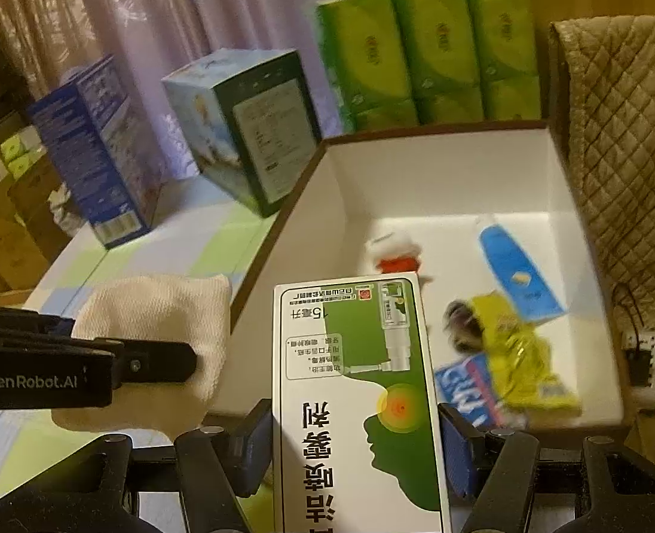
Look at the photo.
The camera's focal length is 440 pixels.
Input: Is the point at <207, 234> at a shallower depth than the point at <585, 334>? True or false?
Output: False
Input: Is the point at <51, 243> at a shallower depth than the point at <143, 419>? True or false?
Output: False
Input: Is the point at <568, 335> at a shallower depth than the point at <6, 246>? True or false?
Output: True
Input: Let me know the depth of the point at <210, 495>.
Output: 6.8 centimeters
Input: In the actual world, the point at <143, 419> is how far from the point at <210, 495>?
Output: 13.5 centimeters
